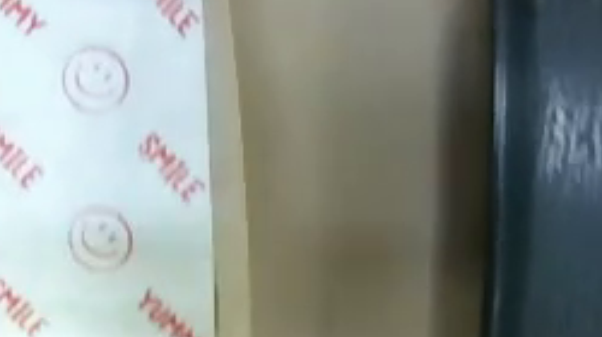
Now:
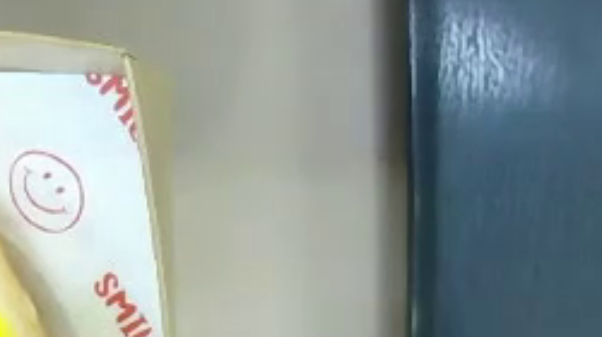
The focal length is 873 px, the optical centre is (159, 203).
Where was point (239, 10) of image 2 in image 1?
[243, 75]
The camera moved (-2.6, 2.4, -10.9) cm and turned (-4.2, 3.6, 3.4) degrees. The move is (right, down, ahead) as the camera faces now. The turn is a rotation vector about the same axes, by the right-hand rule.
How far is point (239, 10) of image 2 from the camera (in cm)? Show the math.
Match in image 1: (243, 75)
Lens distortion: small
Without the rotation = (243, 75) rotated by (4.2, -3.6, -3.4) degrees = (179, 6)
Disparity in x = 179 - 239 = -60 px
Pixels from centre = 179 - 159 = 20 px
Depth = (focal length * move right - pixels from centre * move ahead) / disparity = (873 * (-2.6) - 20 * (-10.9)) / (-60) = (-2269.8 - (-218)) / (-60) = -2051.8 / (-60) = 34.2 cm
